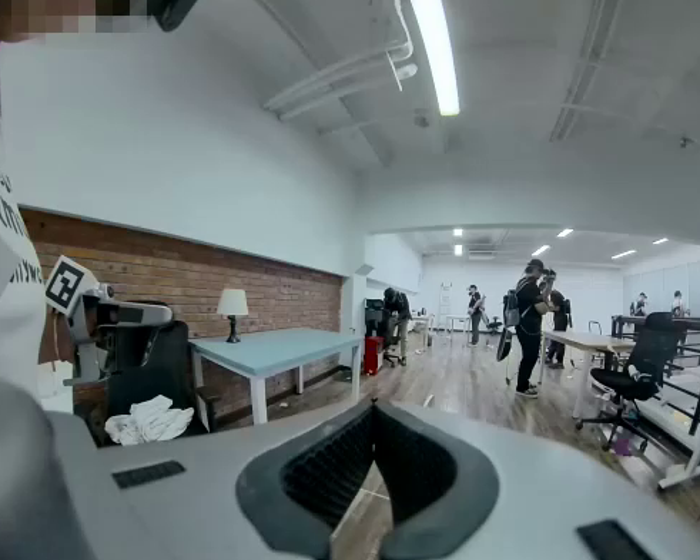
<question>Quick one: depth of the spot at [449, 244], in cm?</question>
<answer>568.9 centimeters</answer>
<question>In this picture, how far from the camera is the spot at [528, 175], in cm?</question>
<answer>215.0 centimeters</answer>
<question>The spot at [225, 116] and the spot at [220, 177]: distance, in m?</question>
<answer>0.519 meters</answer>
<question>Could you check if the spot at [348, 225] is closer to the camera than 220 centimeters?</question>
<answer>no</answer>
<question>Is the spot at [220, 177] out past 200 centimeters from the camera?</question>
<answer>no</answer>
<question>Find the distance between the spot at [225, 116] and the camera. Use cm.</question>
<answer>136.8 centimeters</answer>
